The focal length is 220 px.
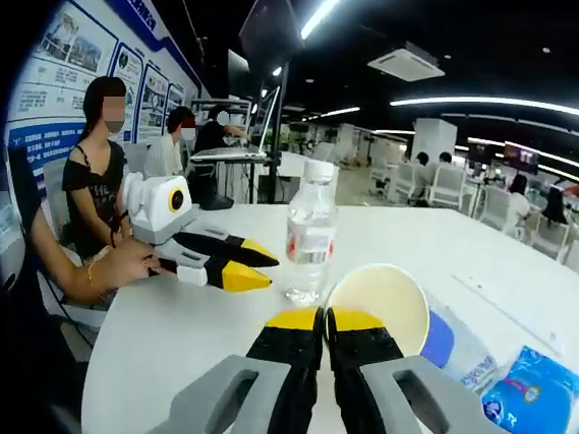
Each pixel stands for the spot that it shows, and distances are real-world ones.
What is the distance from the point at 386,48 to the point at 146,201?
358.1 centimetres

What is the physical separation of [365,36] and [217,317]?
3.532 meters

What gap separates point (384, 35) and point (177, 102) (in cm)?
370.0

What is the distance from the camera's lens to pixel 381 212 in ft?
2.347

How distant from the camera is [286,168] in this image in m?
2.053

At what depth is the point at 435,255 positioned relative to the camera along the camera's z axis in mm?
419

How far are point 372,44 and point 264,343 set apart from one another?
12.188ft

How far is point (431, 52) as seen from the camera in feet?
6.372

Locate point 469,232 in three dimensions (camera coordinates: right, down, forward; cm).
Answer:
(64.9, 6.3, 58.6)

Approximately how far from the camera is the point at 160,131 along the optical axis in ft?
9.197

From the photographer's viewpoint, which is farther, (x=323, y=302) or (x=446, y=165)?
(x=446, y=165)

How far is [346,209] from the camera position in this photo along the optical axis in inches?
27.76

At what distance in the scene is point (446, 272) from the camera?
343 millimetres

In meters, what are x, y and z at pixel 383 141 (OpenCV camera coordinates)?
(2.227, -1.835, 4.658)

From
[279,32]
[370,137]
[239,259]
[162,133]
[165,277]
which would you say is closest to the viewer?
[239,259]

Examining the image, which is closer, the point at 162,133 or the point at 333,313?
the point at 333,313

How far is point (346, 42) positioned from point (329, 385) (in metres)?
3.801

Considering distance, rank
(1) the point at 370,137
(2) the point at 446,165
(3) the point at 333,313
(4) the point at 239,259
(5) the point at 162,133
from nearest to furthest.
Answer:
(3) the point at 333,313, (4) the point at 239,259, (2) the point at 446,165, (5) the point at 162,133, (1) the point at 370,137

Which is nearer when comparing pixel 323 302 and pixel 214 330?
pixel 214 330

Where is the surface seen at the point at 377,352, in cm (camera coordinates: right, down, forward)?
(3.1, 5.1, 6.5)

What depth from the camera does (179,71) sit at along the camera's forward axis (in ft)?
9.611

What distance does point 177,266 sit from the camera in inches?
7.67

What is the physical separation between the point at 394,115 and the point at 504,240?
16.207 feet
